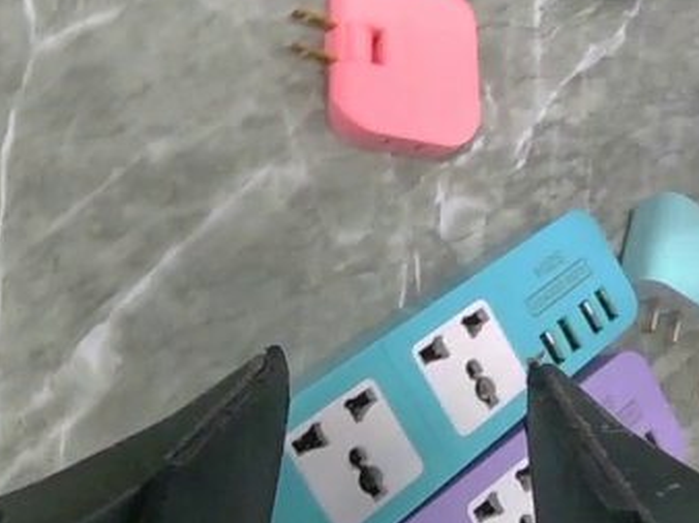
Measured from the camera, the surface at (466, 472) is 25 centimetres away.
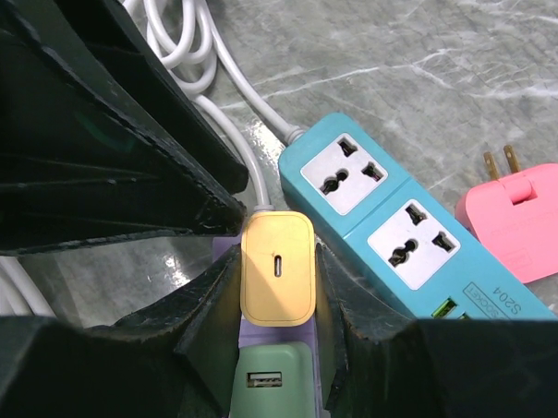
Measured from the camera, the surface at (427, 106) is 23 centimetres away.
